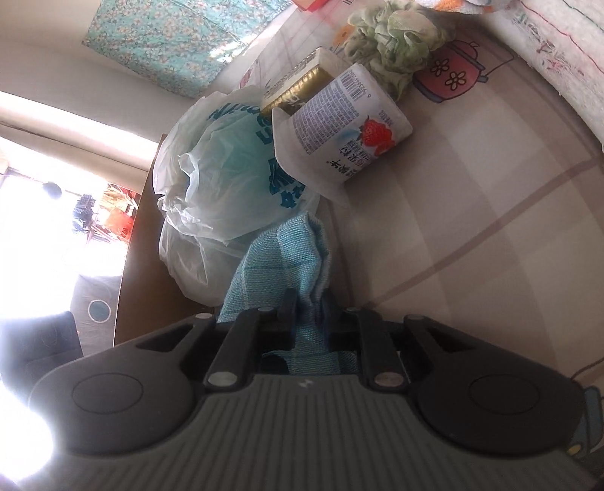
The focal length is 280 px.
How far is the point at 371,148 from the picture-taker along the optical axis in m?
0.141

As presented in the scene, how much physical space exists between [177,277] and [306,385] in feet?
0.775

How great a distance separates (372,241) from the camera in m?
0.153

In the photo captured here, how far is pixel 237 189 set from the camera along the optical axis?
0.624 feet

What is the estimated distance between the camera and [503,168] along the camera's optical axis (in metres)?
0.099

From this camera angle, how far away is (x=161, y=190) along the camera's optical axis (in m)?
0.234

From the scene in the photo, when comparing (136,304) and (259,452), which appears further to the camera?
(136,304)

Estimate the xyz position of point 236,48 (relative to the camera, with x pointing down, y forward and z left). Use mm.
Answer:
(-1247, 1585, 480)

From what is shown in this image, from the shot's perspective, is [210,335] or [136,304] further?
[136,304]

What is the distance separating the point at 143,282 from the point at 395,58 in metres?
0.319

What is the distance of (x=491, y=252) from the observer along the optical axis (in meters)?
0.097

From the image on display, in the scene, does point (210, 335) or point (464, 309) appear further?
point (464, 309)

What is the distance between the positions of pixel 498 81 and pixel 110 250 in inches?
119.27

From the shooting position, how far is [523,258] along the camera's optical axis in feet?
0.277

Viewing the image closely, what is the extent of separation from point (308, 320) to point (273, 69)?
0.421 m

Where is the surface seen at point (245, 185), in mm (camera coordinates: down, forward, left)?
(-32, 192, 43)

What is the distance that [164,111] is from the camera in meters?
1.669
